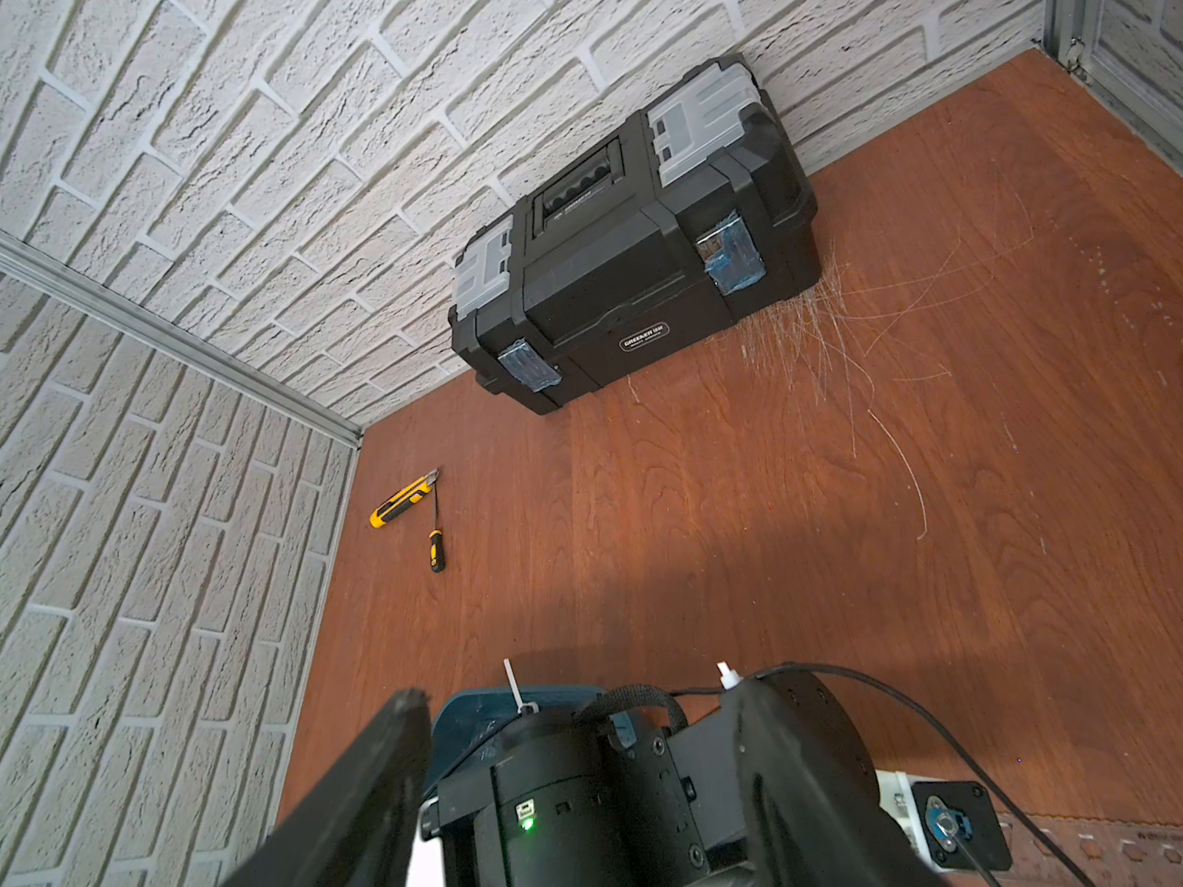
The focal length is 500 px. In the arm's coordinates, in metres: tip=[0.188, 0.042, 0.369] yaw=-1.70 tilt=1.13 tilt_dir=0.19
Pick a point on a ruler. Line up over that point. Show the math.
Ruler: pixel (1127, 854)
Where the gripper would land: (879, 762)
Offset right in the image ≈ 0.113 m
Offset up in the image ≈ -0.042 m
Image right, in the arm's axes = (cos(yaw), sin(yaw)) = (cos(-1.70), sin(-1.70)) = (-0.129, -0.992)
Image up, in the arm's axes = (-sin(yaw), cos(yaw)) = (0.992, -0.129)
Move = offset right × image right + offset up × image up = 0.113 × (-0.129, -0.992) + (-0.042) × (0.992, -0.129) = (-0.056, -0.107) m
Goal = tip + move = (0.188, 0.042) + (-0.056, -0.107) = (0.132, -0.065) m
Distance to move = √((-0.056)² + (-0.107)²) = 0.121 m
Lined up to begin with (within 0.02 m)? 0.121 ≥ 0.02, so no
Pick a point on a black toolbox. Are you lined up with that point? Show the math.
Black toolbox: pixel (659, 242)
Where the gripper would land: (879, 762)
Offset right in the image ≈ -0.058 m
Offset up in the image ≈ 0.390 m
Image right, in the arm's axes = (cos(yaw), sin(yaw)) = (cos(-1.70), sin(-1.70)) = (-0.129, -0.992)
Image up, in the arm's axes = (-sin(yaw), cos(yaw)) = (0.992, -0.129)
Move = offset right × image right + offset up × image up = -0.058 × (-0.129, -0.992) + 0.390 × (0.992, -0.129) = (0.394, 0.007) m
Goal = tip + move = (0.188, 0.042) + (0.394, 0.007) = (0.582, 0.049) m
Distance to move = √(0.394² + 0.007²) = 0.394 m
Lined up (within 0.02 m)? 0.394 ≥ 0.02, so no
